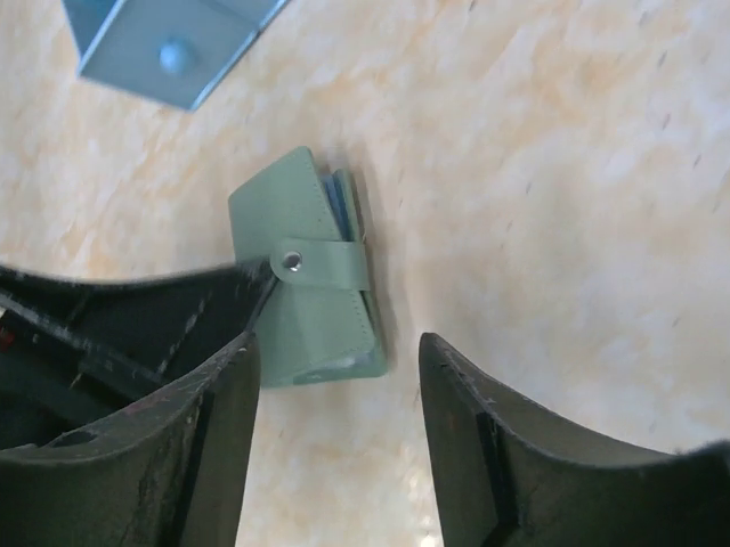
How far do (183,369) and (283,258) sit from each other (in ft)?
0.224

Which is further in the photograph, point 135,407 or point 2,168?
point 2,168

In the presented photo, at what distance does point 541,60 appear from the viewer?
211 mm

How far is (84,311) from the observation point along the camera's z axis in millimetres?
187

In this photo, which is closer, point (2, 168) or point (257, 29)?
point (257, 29)

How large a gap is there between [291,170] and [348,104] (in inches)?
2.02

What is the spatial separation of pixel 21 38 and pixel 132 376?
47.6 cm

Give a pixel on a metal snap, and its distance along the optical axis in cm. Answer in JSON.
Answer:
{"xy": [293, 261], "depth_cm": 23.2}

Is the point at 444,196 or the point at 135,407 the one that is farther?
the point at 444,196

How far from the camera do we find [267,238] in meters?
0.247

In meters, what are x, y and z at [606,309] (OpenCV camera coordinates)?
(0.094, 0.014, 0.194)

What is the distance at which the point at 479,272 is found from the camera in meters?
0.221

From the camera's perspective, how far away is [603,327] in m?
0.194

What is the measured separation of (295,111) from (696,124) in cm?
19.3

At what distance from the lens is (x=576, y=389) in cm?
19.8

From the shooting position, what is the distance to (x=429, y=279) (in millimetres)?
234

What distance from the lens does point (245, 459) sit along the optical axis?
0.127 m

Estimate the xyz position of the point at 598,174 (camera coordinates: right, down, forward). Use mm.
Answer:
(92, -39, 197)
